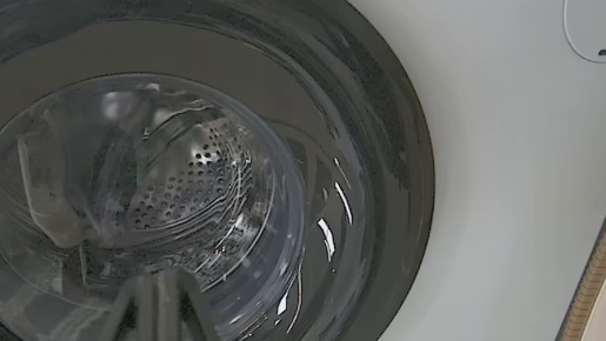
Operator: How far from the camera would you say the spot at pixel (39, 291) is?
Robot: 51.8 cm
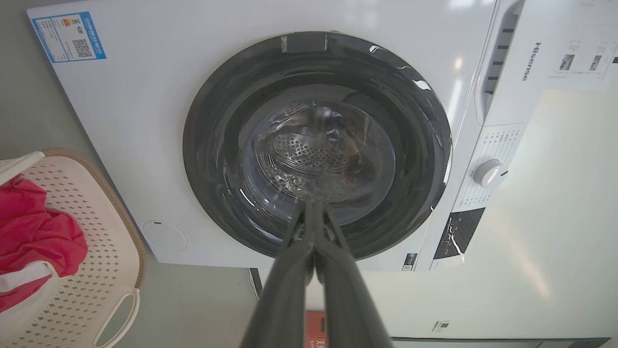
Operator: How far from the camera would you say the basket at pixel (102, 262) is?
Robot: 50.6 cm
